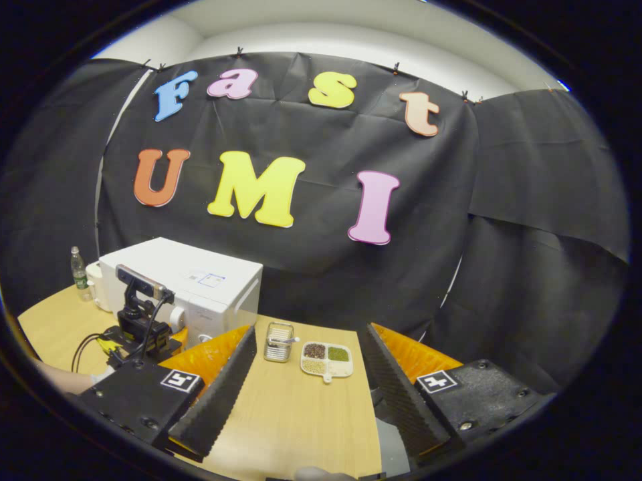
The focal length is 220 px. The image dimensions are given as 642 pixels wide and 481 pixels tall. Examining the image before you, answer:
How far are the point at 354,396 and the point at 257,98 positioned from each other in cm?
126.0

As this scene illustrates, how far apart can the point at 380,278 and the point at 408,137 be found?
66.7cm

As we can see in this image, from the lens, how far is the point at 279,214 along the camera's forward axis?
81.2cm

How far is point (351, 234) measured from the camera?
803 millimetres

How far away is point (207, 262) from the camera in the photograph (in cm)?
54.9

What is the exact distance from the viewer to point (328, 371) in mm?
500

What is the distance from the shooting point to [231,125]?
73.4cm

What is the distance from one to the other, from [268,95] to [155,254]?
84.4cm

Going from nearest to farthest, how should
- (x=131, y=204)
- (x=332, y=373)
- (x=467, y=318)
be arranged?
(x=332, y=373) < (x=467, y=318) < (x=131, y=204)

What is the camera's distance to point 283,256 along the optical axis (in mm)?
826

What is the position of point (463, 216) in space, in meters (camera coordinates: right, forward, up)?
(0.608, 0.762, 0.121)

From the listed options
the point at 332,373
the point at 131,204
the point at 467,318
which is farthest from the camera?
the point at 131,204

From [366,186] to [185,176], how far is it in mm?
752

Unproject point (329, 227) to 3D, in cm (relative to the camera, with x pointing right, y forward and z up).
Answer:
(3.2, 80.6, 5.6)

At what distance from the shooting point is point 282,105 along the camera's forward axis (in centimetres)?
72.4

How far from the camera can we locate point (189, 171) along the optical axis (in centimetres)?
74.5

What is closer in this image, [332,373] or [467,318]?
[332,373]

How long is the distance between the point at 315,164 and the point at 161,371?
83.2 centimetres

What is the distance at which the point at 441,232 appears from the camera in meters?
0.78

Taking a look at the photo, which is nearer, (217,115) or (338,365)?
(338,365)

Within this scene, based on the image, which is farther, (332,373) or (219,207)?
(219,207)

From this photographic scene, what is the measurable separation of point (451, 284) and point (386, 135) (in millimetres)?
767

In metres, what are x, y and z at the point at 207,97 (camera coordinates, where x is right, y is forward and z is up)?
(-0.507, 0.673, 0.767)
